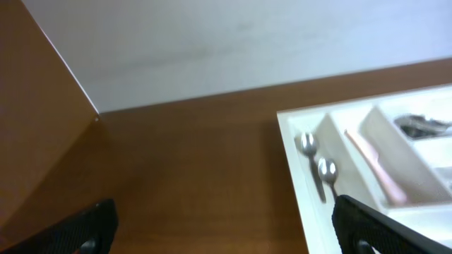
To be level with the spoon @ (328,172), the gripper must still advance 0.231 metres.
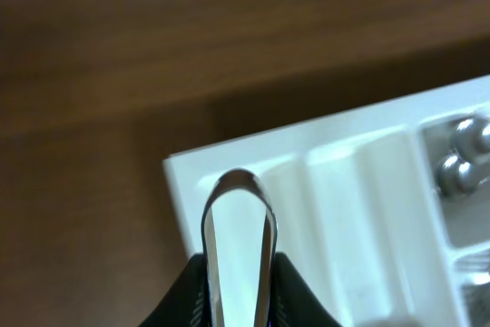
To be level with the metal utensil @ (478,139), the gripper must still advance 0.154 metres.
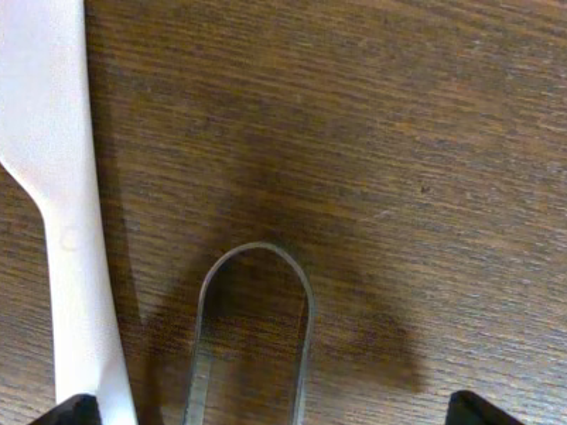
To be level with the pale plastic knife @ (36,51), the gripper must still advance 0.036 metres.
